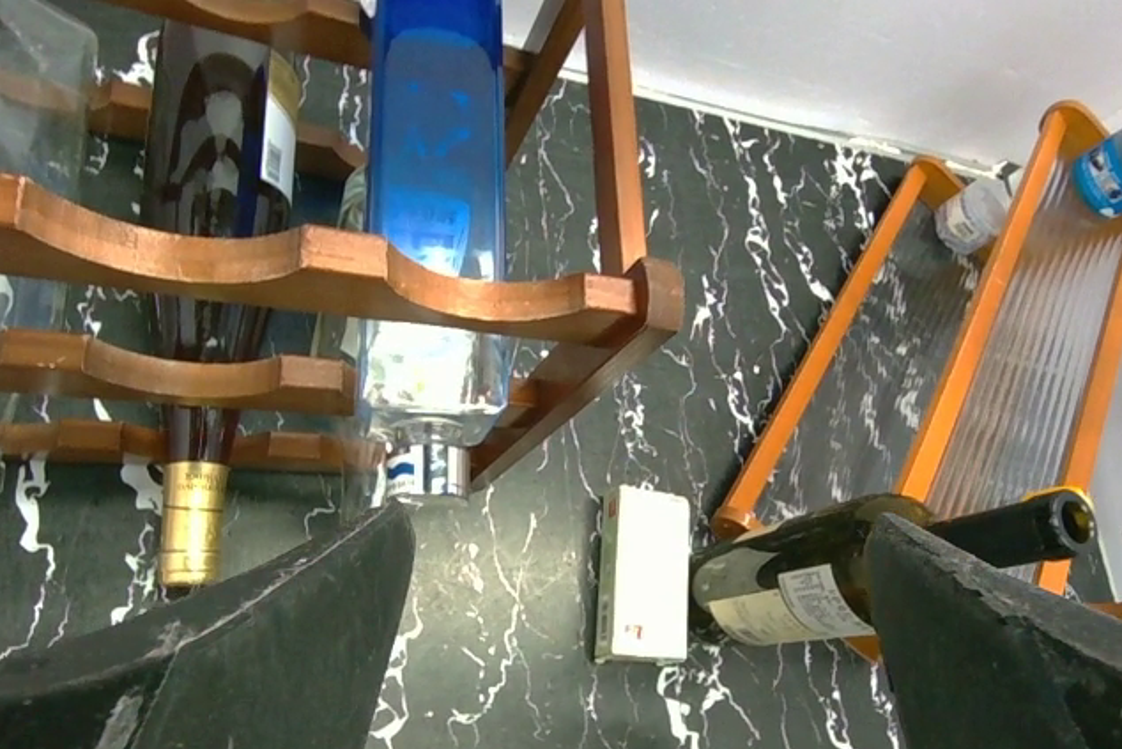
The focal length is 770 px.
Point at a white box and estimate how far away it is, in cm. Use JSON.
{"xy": [645, 517], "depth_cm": 52.1}
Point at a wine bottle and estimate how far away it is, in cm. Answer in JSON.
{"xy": [218, 172], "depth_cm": 40.7}
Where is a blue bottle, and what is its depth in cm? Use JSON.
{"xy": [436, 370], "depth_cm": 31.4}
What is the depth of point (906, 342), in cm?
74.4
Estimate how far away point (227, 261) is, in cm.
24.1
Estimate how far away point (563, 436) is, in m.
0.550
